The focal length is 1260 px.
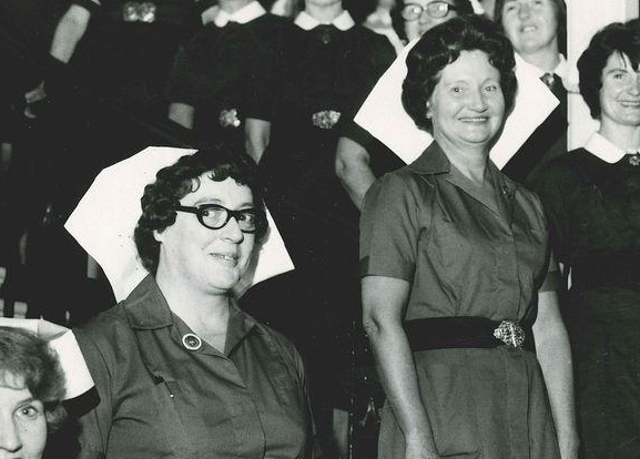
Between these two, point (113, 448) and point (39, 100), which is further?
point (39, 100)

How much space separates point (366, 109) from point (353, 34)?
109 centimetres

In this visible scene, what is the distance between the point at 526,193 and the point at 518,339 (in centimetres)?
45

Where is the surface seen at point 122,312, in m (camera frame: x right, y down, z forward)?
(-0.43, 0.18, 2.72)

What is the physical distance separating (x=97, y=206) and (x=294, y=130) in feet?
5.09

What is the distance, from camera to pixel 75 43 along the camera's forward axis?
5.10m

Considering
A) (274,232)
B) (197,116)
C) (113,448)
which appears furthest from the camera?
(197,116)

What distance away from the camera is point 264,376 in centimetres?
274

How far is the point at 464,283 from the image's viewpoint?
3.03 m

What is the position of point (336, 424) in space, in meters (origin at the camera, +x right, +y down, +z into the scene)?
(0.06, 0.67, 4.31)

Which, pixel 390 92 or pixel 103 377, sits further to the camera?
pixel 390 92

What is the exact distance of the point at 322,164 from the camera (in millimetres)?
4290

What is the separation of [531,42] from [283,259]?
6.56 feet

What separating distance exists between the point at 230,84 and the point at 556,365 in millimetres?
1929

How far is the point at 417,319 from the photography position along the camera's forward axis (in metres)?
3.05

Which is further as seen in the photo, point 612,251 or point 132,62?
point 132,62

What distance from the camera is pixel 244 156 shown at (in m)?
2.92

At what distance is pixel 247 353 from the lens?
2765mm

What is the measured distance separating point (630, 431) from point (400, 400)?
89 cm

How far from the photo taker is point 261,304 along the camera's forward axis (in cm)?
398

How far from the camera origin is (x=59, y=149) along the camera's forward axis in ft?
12.1

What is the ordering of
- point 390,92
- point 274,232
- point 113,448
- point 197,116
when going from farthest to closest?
1. point 197,116
2. point 390,92
3. point 274,232
4. point 113,448

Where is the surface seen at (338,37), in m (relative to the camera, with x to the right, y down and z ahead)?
(0.07, -0.71, 4.67)
